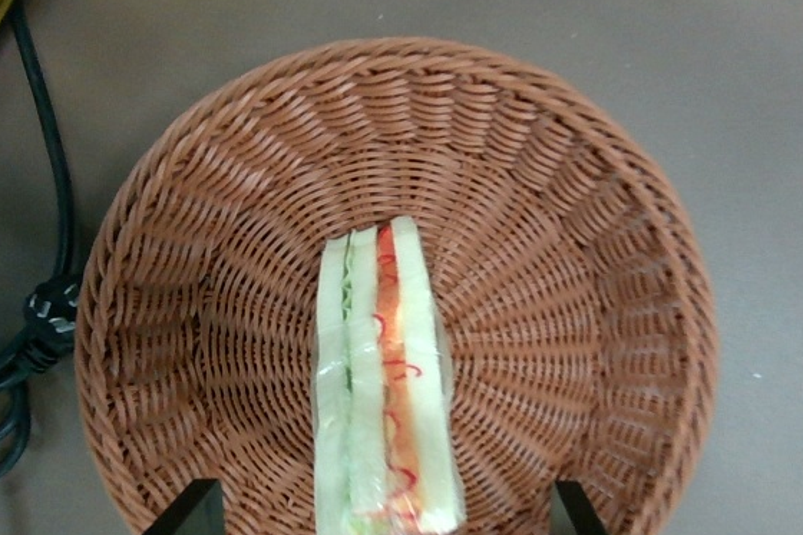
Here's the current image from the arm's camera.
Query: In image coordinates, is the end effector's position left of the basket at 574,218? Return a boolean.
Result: true
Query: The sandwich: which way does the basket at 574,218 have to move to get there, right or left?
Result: left
